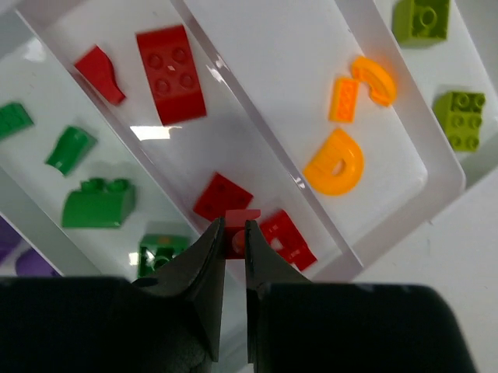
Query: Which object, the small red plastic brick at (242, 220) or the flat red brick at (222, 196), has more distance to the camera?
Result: The flat red brick, I'd say.
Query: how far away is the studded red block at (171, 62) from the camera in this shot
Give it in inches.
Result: Estimated at 7.6 in.
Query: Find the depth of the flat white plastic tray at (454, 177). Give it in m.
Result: Somewhere near 0.235 m.
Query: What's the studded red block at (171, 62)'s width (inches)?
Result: Roughly 1.2 in.
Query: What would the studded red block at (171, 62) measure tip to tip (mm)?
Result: Probably 59 mm.
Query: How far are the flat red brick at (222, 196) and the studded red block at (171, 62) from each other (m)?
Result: Roughly 0.093 m.
